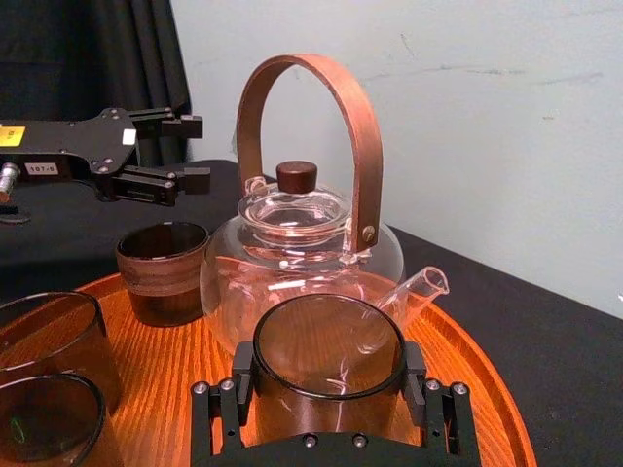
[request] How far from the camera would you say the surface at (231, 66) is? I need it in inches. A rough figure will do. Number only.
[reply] 28
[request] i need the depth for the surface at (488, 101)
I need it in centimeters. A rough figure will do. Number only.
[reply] 36
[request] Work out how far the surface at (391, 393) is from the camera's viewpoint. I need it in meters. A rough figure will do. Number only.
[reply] 0.16
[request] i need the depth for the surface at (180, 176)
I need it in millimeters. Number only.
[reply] 277
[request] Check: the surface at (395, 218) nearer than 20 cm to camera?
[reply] No
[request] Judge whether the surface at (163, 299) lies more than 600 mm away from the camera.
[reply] No
